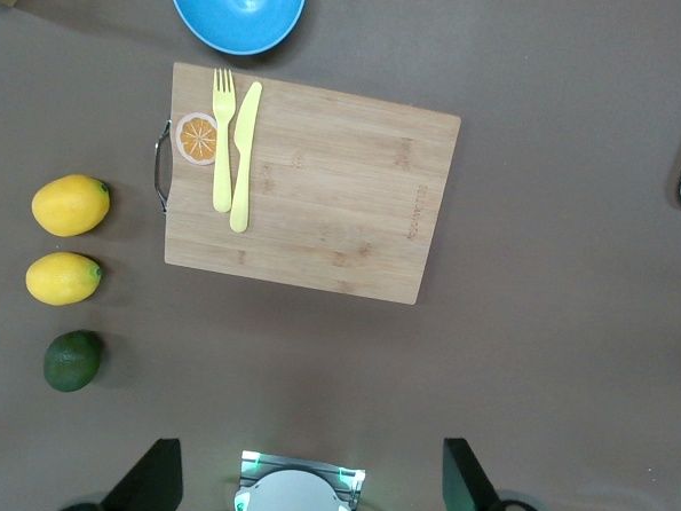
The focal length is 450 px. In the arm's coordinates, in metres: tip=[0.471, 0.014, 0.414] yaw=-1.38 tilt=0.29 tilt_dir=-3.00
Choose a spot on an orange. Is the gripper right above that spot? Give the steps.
Orange: at (196, 126)
Where the gripper would land: (335, 209)
Error right in the picture ≈ -0.155 m
Error up in the picture ≈ 0.098 m
Picture right, in the arm's axes = (cos(yaw), sin(yaw)) = (cos(-1.38), sin(-1.38)) = (0.190, -0.982)
Picture up, in the arm's axes = (-sin(yaw), cos(yaw)) = (0.982, 0.190)
Move = error right * picture right + error up * picture up = -0.155 * (0.190, -0.982) + 0.098 * (0.982, 0.190) = (0.067, 0.171) m
Goal = tip + move = (0.471, 0.014) + (0.067, 0.171) = (0.538, 0.185) m
Distance to move = sqrt(0.067^2 + 0.171^2) = 0.184 m
Lined up (within 0.02 m)? 0.184 >= 0.02, so no
